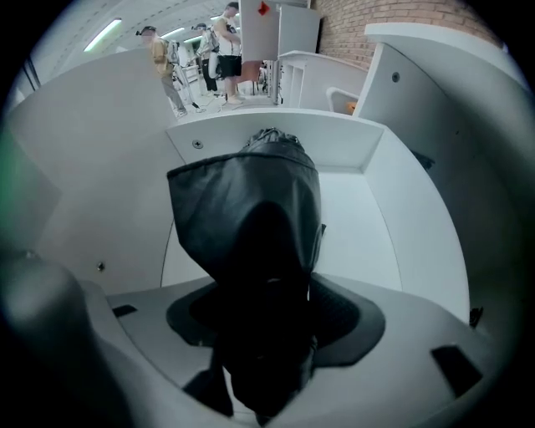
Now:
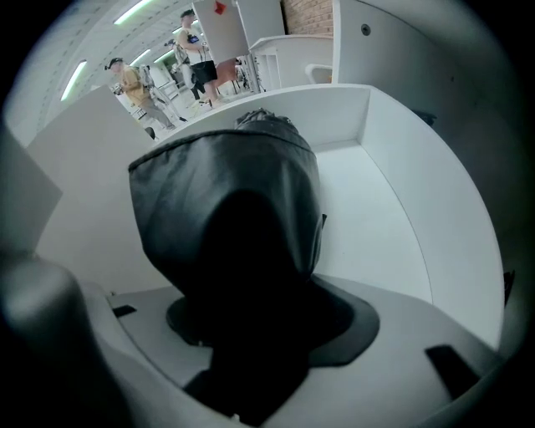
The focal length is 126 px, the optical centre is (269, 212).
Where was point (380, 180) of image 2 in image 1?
[373, 208]
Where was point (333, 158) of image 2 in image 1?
[335, 179]
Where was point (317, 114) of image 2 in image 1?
[332, 139]
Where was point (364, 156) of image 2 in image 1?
[364, 184]
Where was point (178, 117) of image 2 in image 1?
[191, 102]
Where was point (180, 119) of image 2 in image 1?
[193, 104]
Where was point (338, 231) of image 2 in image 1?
[330, 245]
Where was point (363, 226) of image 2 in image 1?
[351, 244]
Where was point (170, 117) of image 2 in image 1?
[184, 100]
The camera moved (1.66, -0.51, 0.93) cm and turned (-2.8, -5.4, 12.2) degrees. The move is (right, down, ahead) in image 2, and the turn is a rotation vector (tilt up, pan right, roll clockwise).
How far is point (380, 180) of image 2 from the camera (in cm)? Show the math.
Same point in image 1: (373, 208)
Lens distortion: too large to triangulate
Depth by eye ≈ 12.1 cm
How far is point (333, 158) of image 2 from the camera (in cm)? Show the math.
Same point in image 1: (335, 179)
Lens distortion: too large to triangulate
Depth by eye ≈ 14.4 cm
